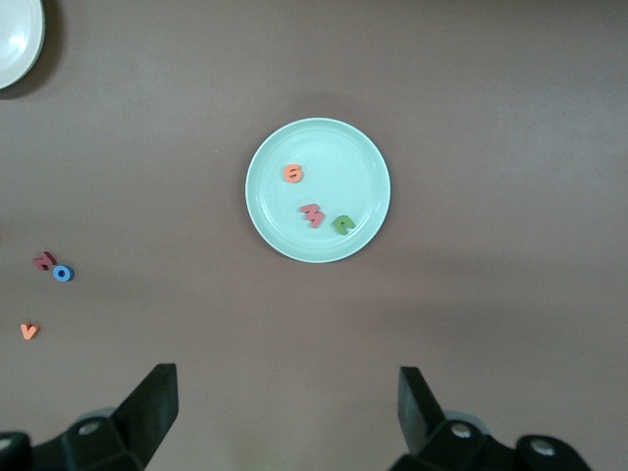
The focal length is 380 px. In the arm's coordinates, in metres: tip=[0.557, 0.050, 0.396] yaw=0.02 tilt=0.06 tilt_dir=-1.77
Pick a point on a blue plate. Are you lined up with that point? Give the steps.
Blue plate: pixel (345, 181)
Spot straight below the gripper: (309, 232)
Error right in the image ≈ 0.052 m
Error up in the image ≈ 0.073 m
Image right, in the arm's axes = (cos(yaw), sin(yaw)) = (cos(0.02), sin(0.02)) = (1.000, 0.020)
Image up, in the arm's axes = (-sin(yaw), cos(yaw)) = (-0.020, 1.000)
Move = error right * image right + error up * image up = 0.052 * (1.000, 0.020) + 0.073 * (-0.020, 1.000) = (0.051, 0.074) m
Goal = tip + move = (0.557, 0.050) + (0.051, 0.074) = (0.608, 0.124) m
Length of the move = sqrt(0.051^2 + 0.074^2) = 0.090 m
Lined up (within 0.02 m)? 0.090 >= 0.02, so no
